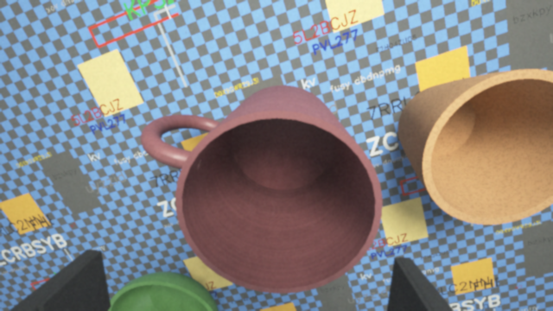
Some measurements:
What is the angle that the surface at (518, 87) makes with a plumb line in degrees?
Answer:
9
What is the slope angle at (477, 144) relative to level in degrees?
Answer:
78
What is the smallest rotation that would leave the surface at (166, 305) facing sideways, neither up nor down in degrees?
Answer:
90
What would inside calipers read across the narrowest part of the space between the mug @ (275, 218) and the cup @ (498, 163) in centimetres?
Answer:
3
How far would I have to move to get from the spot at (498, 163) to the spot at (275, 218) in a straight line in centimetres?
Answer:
16
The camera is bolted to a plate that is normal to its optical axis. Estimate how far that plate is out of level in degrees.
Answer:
19
